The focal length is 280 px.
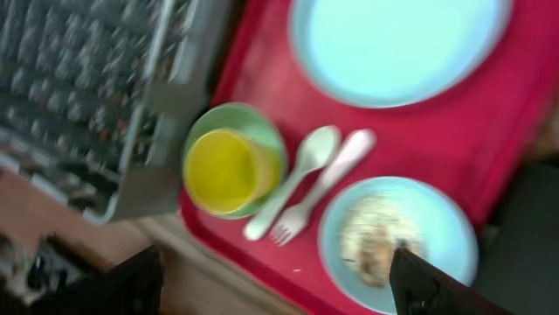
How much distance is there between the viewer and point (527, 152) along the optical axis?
0.24 metres

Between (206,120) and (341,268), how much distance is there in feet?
0.67

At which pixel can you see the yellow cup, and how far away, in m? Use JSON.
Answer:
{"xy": [223, 171], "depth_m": 0.283}

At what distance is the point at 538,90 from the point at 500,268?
0.515ft

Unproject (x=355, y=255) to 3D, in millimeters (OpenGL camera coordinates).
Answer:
(76, -95, -273)

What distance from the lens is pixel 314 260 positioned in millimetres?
313

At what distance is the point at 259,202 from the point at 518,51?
271 millimetres

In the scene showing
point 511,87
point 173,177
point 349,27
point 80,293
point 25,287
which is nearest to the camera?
point 80,293

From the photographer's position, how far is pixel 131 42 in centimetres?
38.8

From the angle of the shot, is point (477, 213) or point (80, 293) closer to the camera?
point (80, 293)

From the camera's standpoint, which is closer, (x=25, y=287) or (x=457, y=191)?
(x=457, y=191)

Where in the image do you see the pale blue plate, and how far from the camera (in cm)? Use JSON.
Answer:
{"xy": [397, 44], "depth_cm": 27.9}

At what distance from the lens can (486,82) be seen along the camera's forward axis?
0.26 metres

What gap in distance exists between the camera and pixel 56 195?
32.1cm

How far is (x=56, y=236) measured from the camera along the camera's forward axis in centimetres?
47.2

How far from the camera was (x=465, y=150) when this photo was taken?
261mm

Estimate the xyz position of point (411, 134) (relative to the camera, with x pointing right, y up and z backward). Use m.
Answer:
(0.133, 0.022, -0.277)

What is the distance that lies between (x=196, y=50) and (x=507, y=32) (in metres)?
0.30

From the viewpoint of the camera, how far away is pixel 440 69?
262mm
